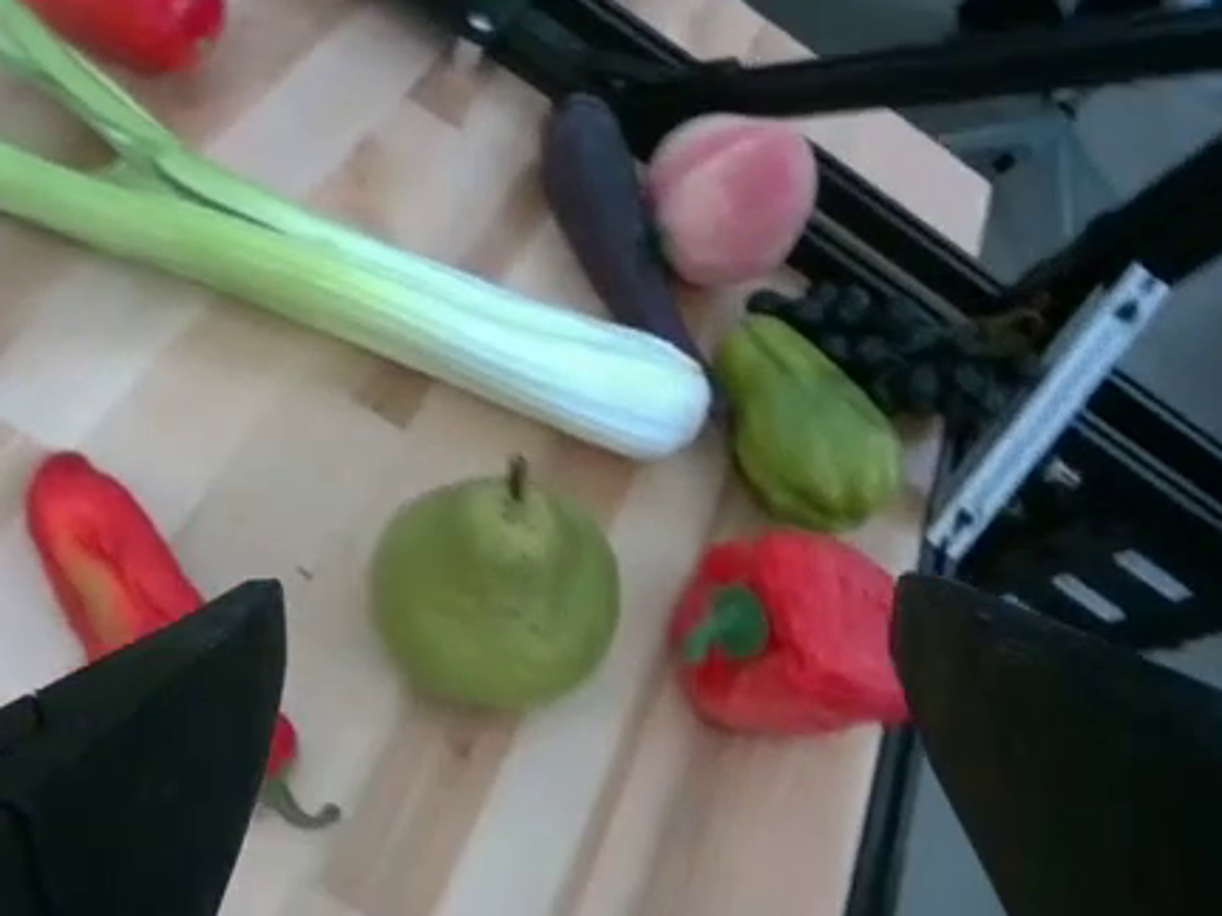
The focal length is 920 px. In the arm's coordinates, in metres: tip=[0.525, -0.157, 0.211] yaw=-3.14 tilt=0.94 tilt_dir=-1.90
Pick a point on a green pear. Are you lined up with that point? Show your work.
Green pear: at (497, 591)
Where the gripper would land if lowered straight down: (259, 833)
Error right in the image: about 0.043 m
Error up in the image: about 0.057 m
Image right, in the arm's axes = (cos(yaw), sin(yaw)) = (cos(-3.14), sin(-3.14)) = (-1.000, -0.002)
Image up, in the arm's axes = (-sin(yaw), cos(yaw)) = (0.002, -1.000)
Move = error right * image right + error up * image up = 0.043 * (-1.000, -0.002) + 0.057 * (0.002, -1.000) = (-0.043, -0.057) m
Goal = tip + move = (0.525, -0.157) + (-0.043, -0.057) = (0.482, -0.214) m
Distance to move = sqrt((-0.043)^2 + (-0.057)^2) = 0.071 m
Lined up (within 0.02 m)? 0.071 >= 0.02, so no
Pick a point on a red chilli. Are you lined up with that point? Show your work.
Red chilli: at (100, 565)
Where the gripper would land if lowered straight down: (259, 833)
Error right in the image: about -0.060 m
Error up in the image: about 0.066 m
Image right, in the arm's axes = (cos(yaw), sin(yaw)) = (cos(-3.14), sin(-3.14)) = (-1.000, -0.002)
Image up, in the arm's axes = (-sin(yaw), cos(yaw)) = (0.002, -1.000)
Move = error right * image right + error up * image up = -0.060 * (-1.000, -0.002) + 0.066 * (0.002, -1.000) = (0.060, -0.066) m
Goal = tip + move = (0.525, -0.157) + (0.060, -0.066) = (0.585, -0.223) m
Distance to move = sqrt(0.060^2 + (-0.066)^2) = 0.089 m
Lined up (within 0.02 m)? 0.089 >= 0.02, so no
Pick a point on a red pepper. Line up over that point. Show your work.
Red pepper: at (795, 636)
Where the gripper would land if lowered straight down: (259, 833)
Error right in the image: about 0.155 m
Error up in the image: about 0.063 m
Image right, in the arm's axes = (cos(yaw), sin(yaw)) = (cos(-3.14), sin(-3.14)) = (-1.000, -0.002)
Image up, in the arm's axes = (-sin(yaw), cos(yaw)) = (0.002, -1.000)
Move = error right * image right + error up * image up = 0.155 * (-1.000, -0.002) + 0.063 * (0.002, -1.000) = (-0.155, -0.063) m
Goal = tip + move = (0.525, -0.157) + (-0.155, -0.063) = (0.370, -0.220) m
Distance to move = sqrt((-0.155)^2 + (-0.063)^2) = 0.167 m
Lined up already (within 0.02 m)? 0.167 >= 0.02, so no
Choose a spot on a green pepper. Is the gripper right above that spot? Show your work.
Green pepper: at (809, 426)
Where the gripper would land if lowered straight down: (259, 833)
Error right in the image: about 0.186 m
Error up in the image: about 0.157 m
Image right, in the arm's axes = (cos(yaw), sin(yaw)) = (cos(-3.14), sin(-3.14)) = (-1.000, -0.002)
Image up, in the arm's axes = (-sin(yaw), cos(yaw)) = (0.002, -1.000)
Move = error right * image right + error up * image up = 0.186 * (-1.000, -0.002) + 0.157 * (0.002, -1.000) = (-0.186, -0.157) m
Goal = tip + move = (0.525, -0.157) + (-0.186, -0.157) = (0.339, -0.314) m
Distance to move = sqrt((-0.186)^2 + (-0.157)^2) = 0.243 m
Lined up (within 0.02 m)? 0.243 >= 0.02, so no
